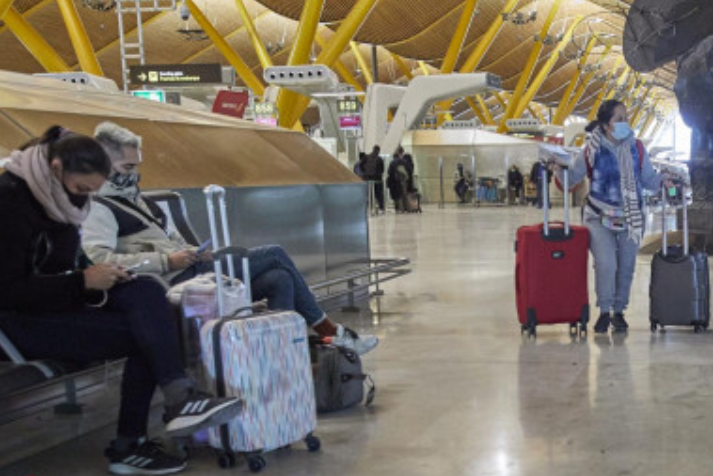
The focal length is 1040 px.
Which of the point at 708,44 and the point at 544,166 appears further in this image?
the point at 708,44

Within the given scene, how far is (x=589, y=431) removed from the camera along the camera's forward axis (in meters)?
4.36

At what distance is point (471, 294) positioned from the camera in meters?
9.45

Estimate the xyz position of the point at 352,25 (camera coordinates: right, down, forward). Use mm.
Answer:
(-84, -6445, 32147)

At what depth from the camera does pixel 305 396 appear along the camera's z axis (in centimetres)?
422

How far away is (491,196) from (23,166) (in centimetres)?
3670

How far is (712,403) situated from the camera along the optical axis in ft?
15.7

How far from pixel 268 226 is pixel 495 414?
3.51 meters

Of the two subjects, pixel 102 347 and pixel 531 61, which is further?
pixel 531 61

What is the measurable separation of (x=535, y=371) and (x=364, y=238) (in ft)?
13.0

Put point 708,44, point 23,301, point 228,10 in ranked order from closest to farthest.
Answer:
1. point 23,301
2. point 708,44
3. point 228,10

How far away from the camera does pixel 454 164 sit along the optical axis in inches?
1655

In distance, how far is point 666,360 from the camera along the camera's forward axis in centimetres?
594

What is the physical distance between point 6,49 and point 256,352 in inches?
2015

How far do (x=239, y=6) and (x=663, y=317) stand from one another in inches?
1495

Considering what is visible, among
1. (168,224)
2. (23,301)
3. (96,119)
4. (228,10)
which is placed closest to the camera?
(23,301)

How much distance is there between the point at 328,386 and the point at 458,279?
6.00m

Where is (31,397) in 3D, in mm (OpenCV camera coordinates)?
(-1334, 661, 4378)

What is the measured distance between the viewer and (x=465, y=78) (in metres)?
29.0

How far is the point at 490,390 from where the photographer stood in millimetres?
5294

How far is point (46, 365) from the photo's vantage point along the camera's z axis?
392 centimetres

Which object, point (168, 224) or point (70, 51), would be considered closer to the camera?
point (168, 224)

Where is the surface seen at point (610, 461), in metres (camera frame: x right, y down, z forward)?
(0.98, 0.86, 3.89)
